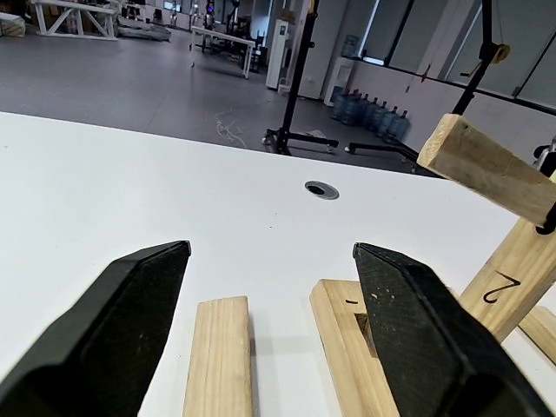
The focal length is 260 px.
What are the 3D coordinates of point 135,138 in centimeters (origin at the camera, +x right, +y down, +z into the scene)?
(-22.5, -14.1, 41.9)

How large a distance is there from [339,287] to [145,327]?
0.17 m

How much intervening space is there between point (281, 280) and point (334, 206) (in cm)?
18.2

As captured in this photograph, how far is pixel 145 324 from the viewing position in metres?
0.07

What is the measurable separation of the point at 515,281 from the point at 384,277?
166mm

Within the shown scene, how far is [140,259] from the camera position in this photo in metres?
0.07

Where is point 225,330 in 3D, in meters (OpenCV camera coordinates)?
(-0.034, 0.066, 0.170)

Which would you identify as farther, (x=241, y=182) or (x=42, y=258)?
(x=241, y=182)

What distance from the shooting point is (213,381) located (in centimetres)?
14.5

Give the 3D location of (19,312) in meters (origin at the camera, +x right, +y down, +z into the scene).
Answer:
(-0.168, 0.055, 0.170)

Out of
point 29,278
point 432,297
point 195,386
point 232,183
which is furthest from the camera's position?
point 232,183

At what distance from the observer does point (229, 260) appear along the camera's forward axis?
25.2 cm

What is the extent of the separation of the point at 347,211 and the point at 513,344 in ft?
0.74

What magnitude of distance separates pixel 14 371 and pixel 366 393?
164mm

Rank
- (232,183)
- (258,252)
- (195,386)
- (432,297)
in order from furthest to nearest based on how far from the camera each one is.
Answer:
(232,183), (258,252), (195,386), (432,297)

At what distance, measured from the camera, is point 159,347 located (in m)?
0.07

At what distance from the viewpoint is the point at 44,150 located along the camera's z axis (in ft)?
1.09

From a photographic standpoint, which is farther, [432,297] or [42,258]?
[42,258]

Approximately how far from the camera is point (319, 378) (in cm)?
18.1

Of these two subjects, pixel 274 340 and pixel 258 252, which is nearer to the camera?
pixel 274 340

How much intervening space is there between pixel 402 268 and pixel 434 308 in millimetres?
14

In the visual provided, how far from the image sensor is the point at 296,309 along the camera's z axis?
8.76 inches

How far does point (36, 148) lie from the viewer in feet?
1.09
